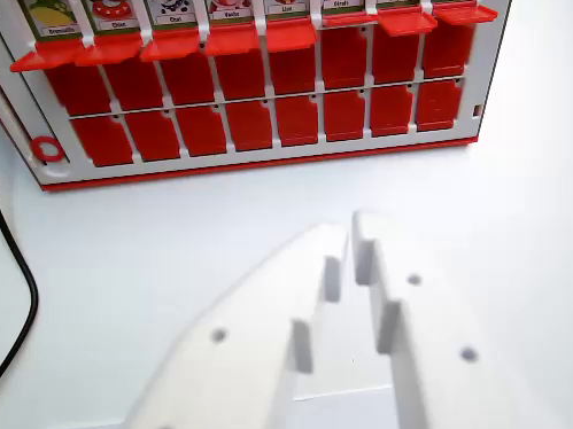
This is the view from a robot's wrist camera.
**Question:** How far is pixel column 527, row 200 from me, looking through this camera in millimeters?
**Answer:** 270 millimetres

**Question:** Estimate, in the real 3D scene, the distance from pixel column 551, row 14 to pixel column 482, row 202. Use millimeters.
**Answer:** 166 millimetres

**Question:** Along the viewing direction, how far away is pixel column 117, row 316 in millimeters?
**Answer:** 270 millimetres

**Question:** Estimate the camera's range to pixel column 482, row 202. Use millimeters.
**Answer:** 272 millimetres

**Question:** Where along the depth axis is pixel column 551, row 14, counting from the camera in millimeters?
**Answer:** 291 millimetres

**Question:** In this photo, does pixel column 334, row 424 lie less than 600 millimetres from the point the shot was taken from? Yes or no?
**Answer:** yes

**Question:** Guess how far pixel column 21, row 48 is from the lens. Use millimeters.
**Answer:** 211 millimetres

**Question:** How far into the scene is pixel column 470, row 49, counting from the camera in millimeters?
**Answer:** 227 millimetres

